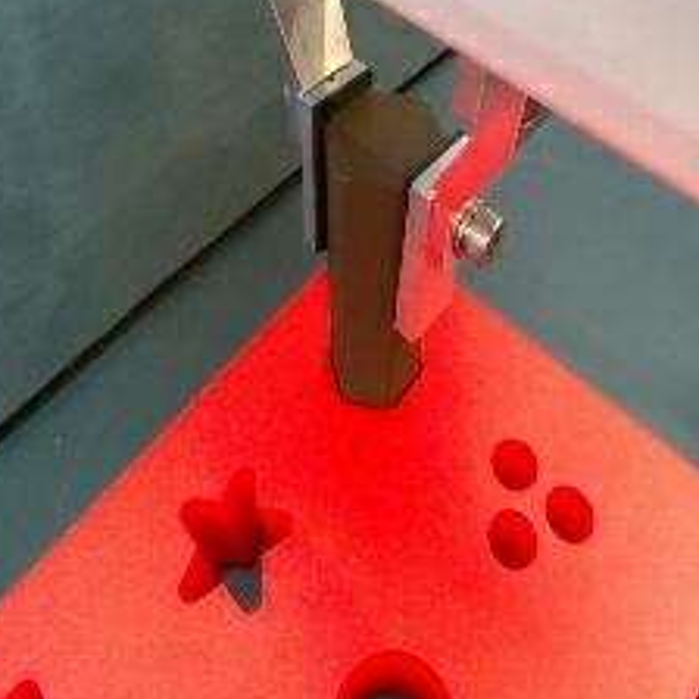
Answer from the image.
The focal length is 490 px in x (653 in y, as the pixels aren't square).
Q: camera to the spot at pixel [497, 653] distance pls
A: Around 5.3 inches
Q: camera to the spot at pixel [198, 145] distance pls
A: Around 10.9 inches
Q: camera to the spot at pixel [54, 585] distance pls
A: Around 5.9 inches
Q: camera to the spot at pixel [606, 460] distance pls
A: Around 6.3 inches
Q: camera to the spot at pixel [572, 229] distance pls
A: Around 11.1 inches
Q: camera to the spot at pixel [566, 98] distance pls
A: Around 2.7 inches
